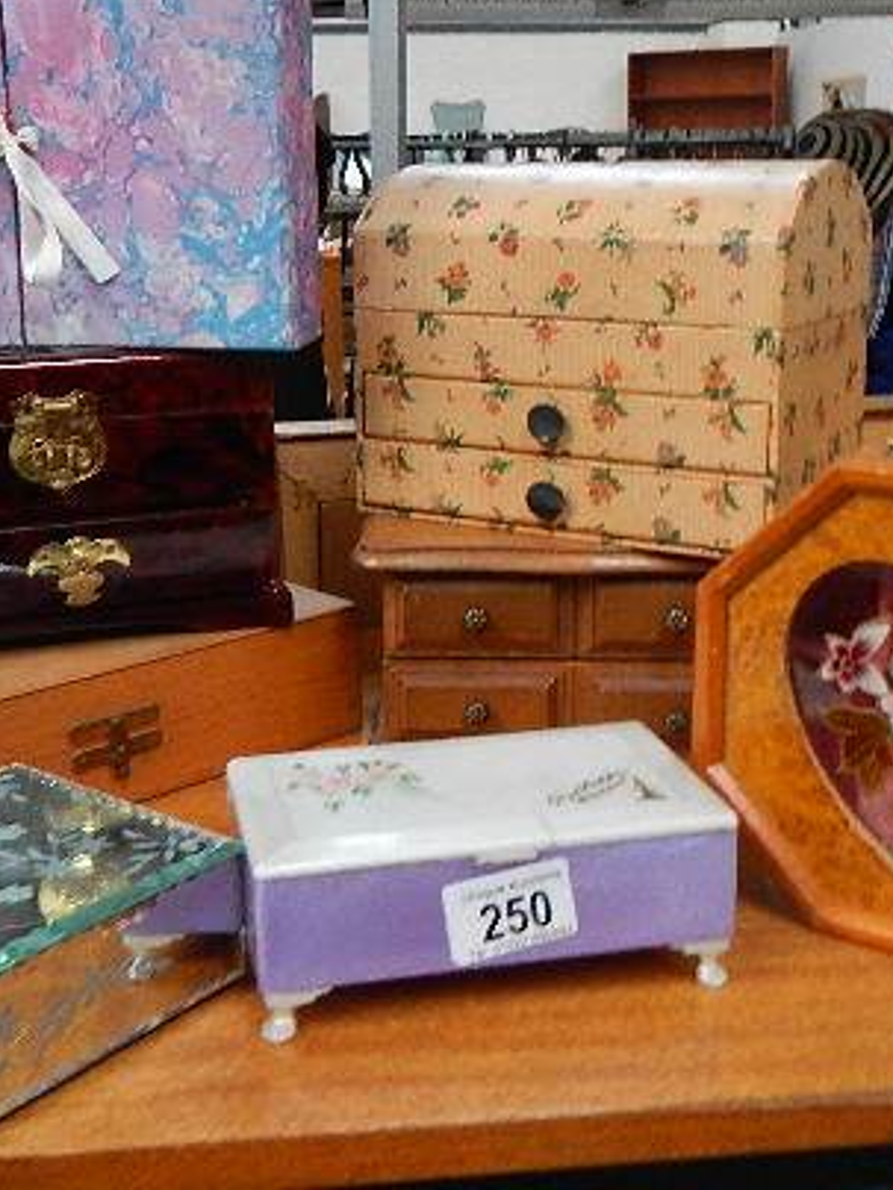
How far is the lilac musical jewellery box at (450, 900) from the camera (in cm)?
78.4
